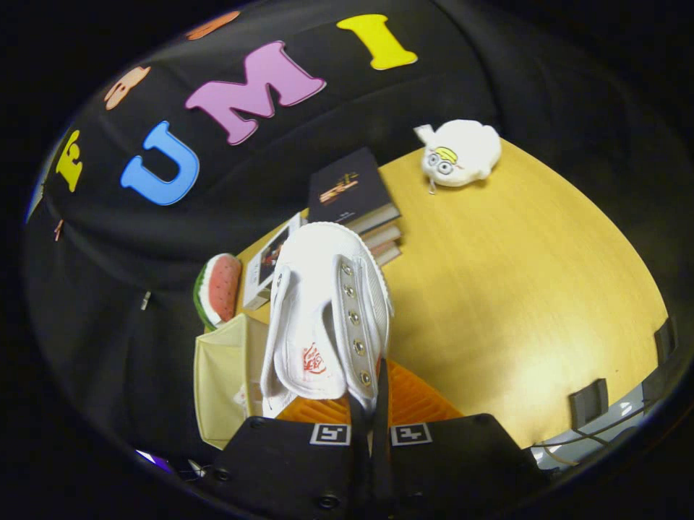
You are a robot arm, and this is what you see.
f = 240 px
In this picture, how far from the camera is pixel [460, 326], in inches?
11.9 inches
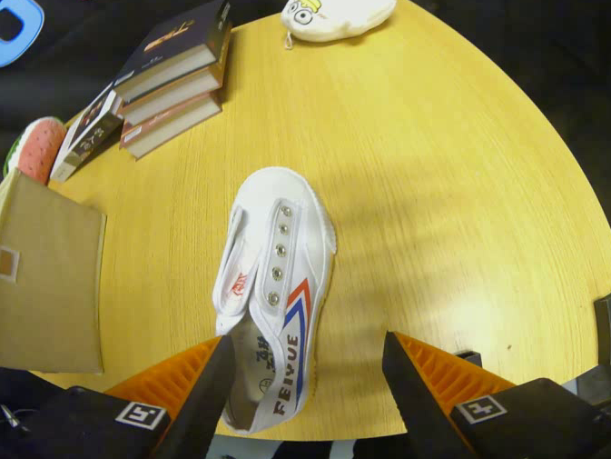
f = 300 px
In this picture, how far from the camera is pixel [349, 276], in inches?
9.8 inches
